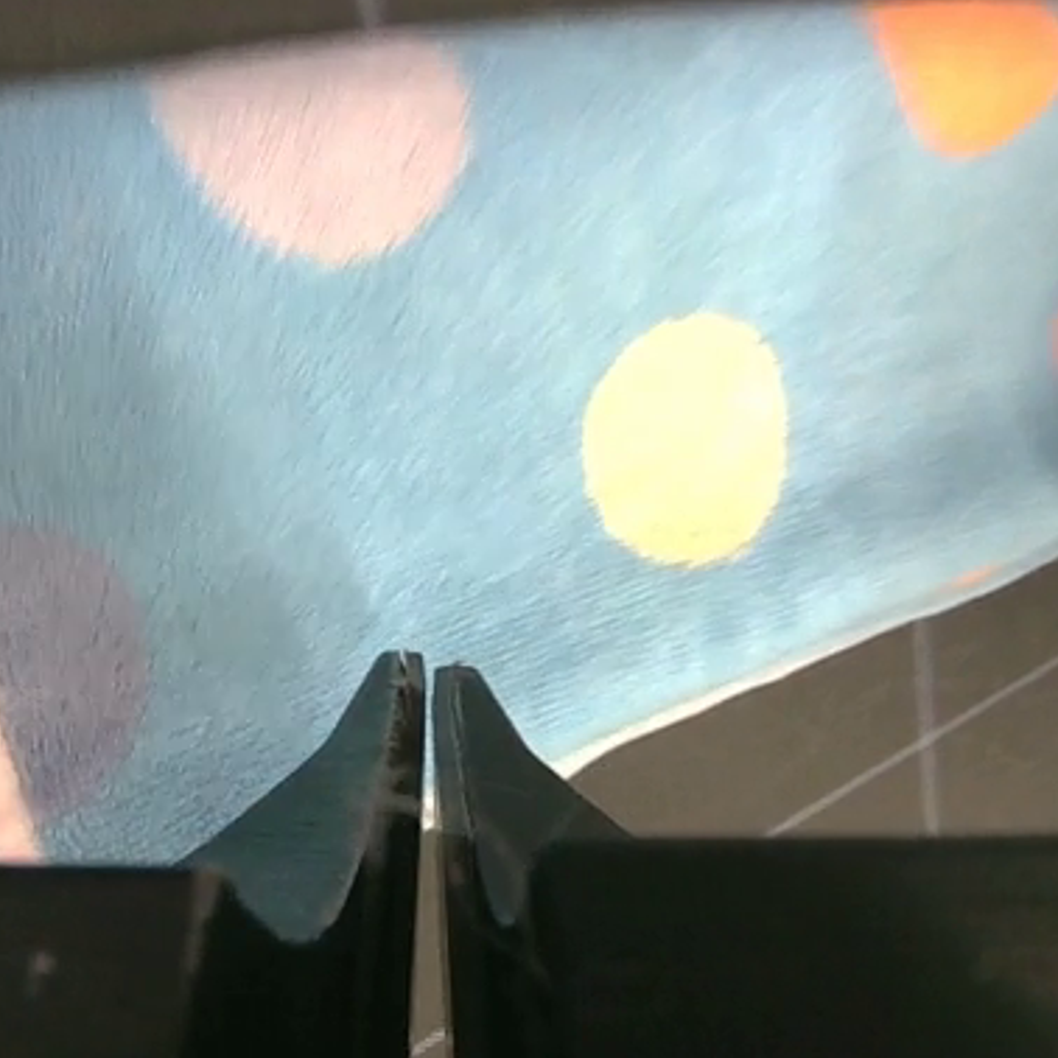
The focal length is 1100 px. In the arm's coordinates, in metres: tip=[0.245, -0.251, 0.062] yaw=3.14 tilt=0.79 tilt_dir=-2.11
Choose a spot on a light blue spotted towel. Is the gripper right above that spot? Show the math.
Light blue spotted towel: pixel (619, 365)
Going straight down, the gripper lands at: (342, 633)
Offset right in the image ≈ 0.051 m
Offset up in the image ≈ 0.041 m
Image right, in the arm's axes = (cos(yaw), sin(yaw)) = (cos(3.14), sin(3.14)) = (-1.000, 0.002)
Image up, in the arm's axes = (-sin(yaw), cos(yaw)) = (-0.002, -1.000)
Move = offset right * image right + offset up * image up = 0.051 * (-1.000, 0.002) + 0.041 * (-0.002, -1.000) = (-0.051, -0.041) m
Target = tip + move = (0.245, -0.251) + (-0.051, -0.041) = (0.194, -0.292) m
Distance to move = sqrt((-0.051)^2 + (-0.041)^2) = 0.065 m
Lined up (within 0.02 m)? 0.065 >= 0.02, so no
